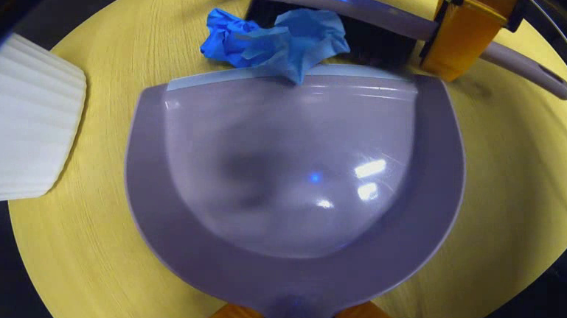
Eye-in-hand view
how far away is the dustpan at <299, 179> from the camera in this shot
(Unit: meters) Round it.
It's 0.13 m away.
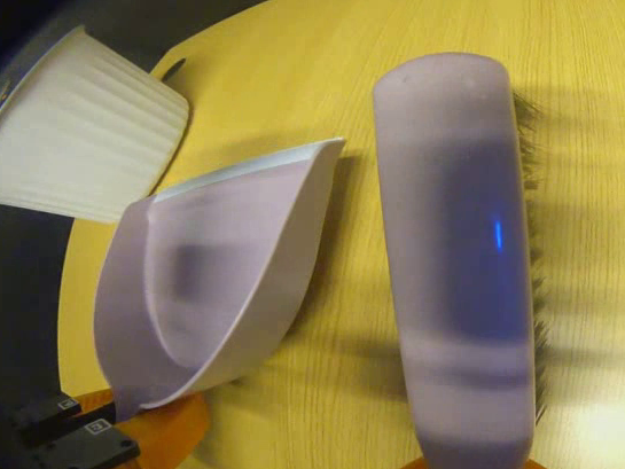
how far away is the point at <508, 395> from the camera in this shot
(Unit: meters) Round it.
It's 0.07 m away.
